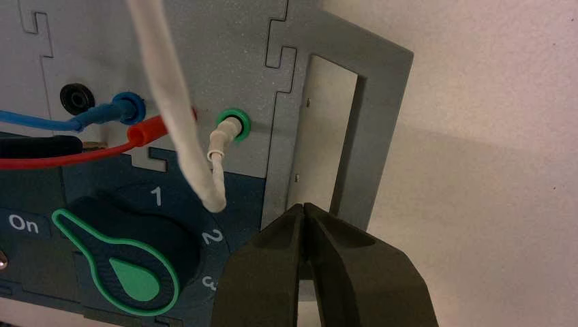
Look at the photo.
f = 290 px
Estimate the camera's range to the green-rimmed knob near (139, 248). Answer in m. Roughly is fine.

0.12 m.

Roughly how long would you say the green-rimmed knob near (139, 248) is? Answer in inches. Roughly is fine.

2 in.

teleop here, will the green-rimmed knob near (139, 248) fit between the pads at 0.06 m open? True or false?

True.

